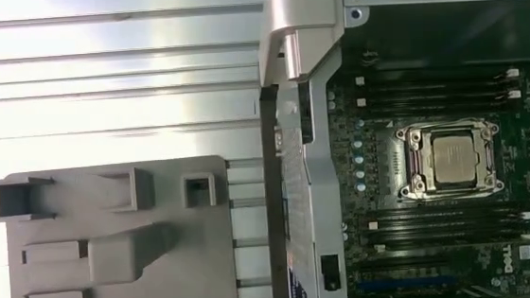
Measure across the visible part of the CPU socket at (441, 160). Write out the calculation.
True size ≈ 8.5 cm
Endpoints: (407, 163), (493, 156)
Size in the image = sqrt((493 - 407)^2 + (163 - 156)^2) = 86 px
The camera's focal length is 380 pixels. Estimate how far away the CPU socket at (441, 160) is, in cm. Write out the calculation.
Depth = focal length * true size / size in the image = 380 * 8.5 / 86 = 37.6 cm
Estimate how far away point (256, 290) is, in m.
0.370
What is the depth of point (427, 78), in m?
0.362
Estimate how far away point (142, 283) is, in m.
0.360
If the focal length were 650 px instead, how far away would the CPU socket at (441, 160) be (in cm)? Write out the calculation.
Depth = focal length * true size / size in the image = 650 * 8.5 / 86 = 64.2 cm
